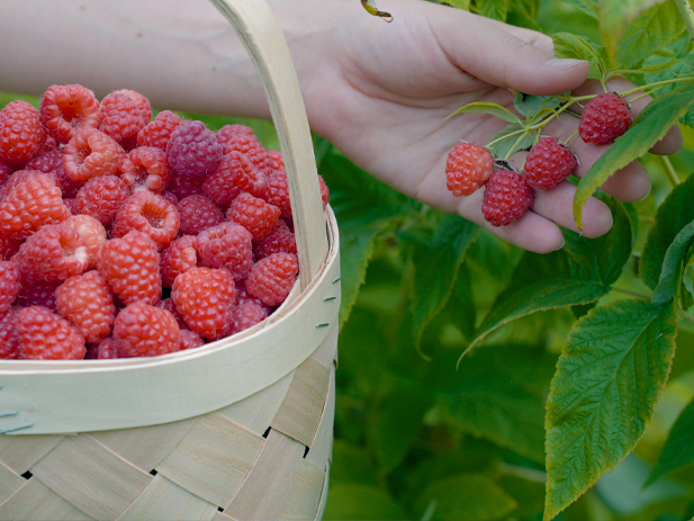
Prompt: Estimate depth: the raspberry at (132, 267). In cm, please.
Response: 33.1

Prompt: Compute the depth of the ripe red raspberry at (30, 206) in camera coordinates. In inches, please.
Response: 13.8

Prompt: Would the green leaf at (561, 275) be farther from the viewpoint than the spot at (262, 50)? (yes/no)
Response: Yes

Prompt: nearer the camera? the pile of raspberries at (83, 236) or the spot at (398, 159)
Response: pile of raspberries at (83, 236)

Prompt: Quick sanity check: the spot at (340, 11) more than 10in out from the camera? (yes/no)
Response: Yes

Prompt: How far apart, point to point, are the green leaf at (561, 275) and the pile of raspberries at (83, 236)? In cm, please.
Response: 19.8

